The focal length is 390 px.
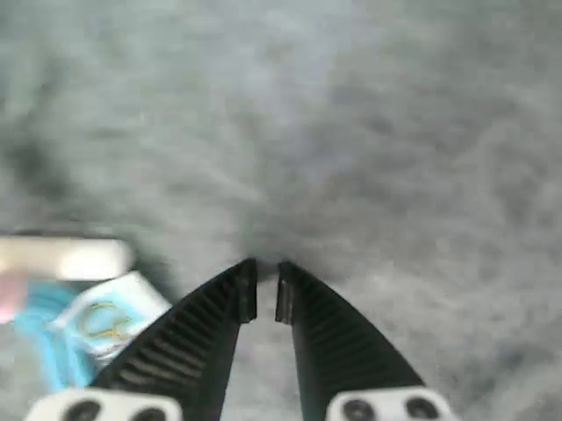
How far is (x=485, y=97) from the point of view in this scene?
0.309ft

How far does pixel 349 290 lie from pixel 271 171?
46 millimetres

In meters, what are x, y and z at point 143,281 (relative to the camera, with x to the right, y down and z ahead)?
(-0.045, 0.022, 0.122)

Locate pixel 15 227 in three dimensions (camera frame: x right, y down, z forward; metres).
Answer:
(-0.079, 0.005, 0.114)

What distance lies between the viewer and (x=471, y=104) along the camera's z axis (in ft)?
0.31

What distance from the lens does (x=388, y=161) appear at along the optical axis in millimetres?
103

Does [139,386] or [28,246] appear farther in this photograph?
[28,246]

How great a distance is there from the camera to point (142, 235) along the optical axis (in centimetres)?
11.5

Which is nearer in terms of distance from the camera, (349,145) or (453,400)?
(349,145)

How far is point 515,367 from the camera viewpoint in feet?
0.44

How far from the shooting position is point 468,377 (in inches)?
5.44

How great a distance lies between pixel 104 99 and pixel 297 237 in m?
0.06

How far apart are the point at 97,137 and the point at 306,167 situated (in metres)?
0.05

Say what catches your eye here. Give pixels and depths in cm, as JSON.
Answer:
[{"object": "tag", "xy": [104, 319], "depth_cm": 12.4}]

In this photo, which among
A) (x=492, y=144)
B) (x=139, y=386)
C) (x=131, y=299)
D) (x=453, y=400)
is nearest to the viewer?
(x=139, y=386)

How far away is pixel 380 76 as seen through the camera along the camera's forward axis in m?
0.09

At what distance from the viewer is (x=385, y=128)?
98 mm

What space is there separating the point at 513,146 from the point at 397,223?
0.03 m
